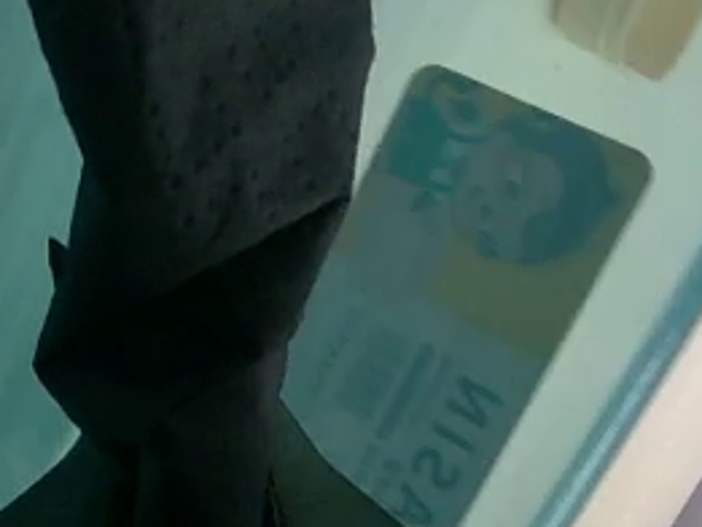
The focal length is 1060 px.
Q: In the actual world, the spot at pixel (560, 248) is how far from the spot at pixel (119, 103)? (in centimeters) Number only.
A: 12.1
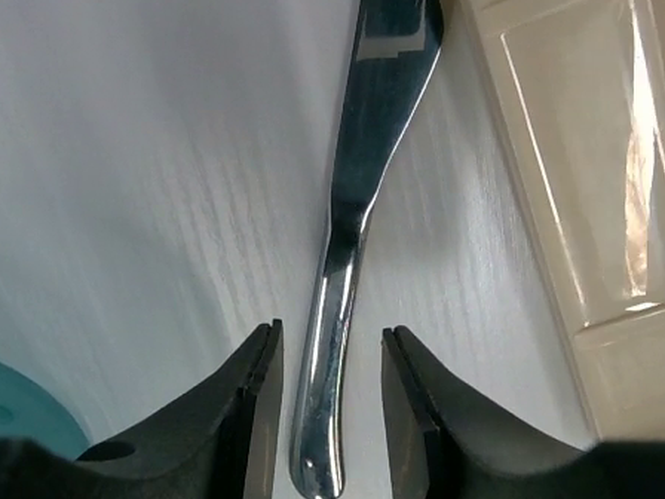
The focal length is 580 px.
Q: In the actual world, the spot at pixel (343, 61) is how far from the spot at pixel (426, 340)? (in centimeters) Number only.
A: 8.6
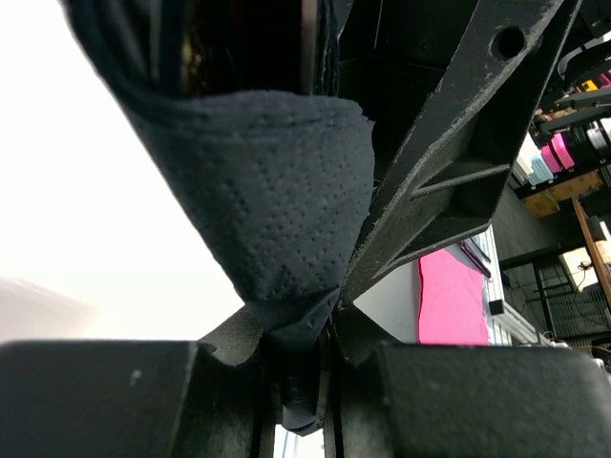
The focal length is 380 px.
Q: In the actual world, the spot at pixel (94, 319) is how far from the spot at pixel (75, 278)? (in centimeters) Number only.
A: 3.1
